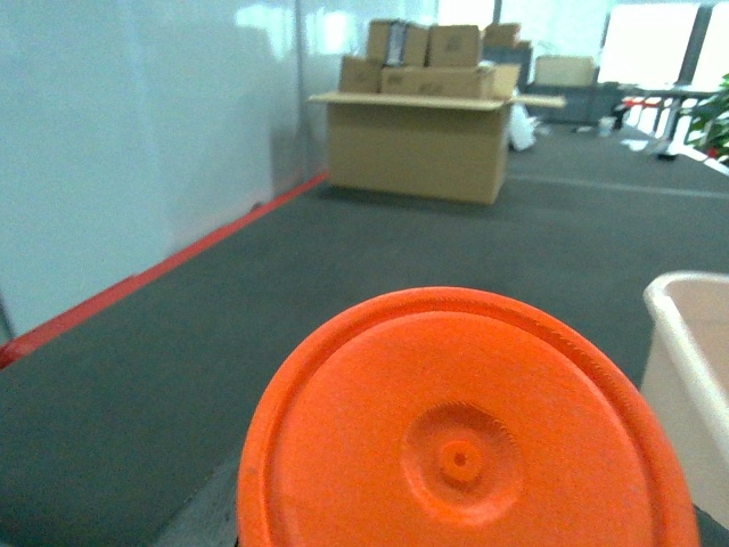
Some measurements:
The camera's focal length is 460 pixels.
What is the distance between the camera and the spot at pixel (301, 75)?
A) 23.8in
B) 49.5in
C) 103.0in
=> B
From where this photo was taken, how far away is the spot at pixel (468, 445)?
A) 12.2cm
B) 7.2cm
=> B
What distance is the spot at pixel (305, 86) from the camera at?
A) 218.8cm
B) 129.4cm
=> B
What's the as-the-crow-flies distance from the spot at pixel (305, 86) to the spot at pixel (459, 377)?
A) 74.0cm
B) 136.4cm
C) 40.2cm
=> B
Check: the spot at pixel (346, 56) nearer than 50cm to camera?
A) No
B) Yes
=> A
